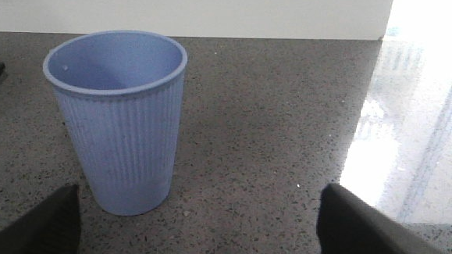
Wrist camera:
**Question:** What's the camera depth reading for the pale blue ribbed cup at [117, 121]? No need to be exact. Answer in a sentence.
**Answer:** Along the camera's viewing axis, the pale blue ribbed cup at [117, 121] is 0.21 m out.

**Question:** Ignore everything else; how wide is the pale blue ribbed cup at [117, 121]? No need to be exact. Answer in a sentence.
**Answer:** The pale blue ribbed cup at [117, 121] is roughly 0.07 m across.

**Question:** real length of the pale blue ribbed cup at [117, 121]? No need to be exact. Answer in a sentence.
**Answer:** Based on the photo, the length of the pale blue ribbed cup at [117, 121] is estimated at 0.12 m.

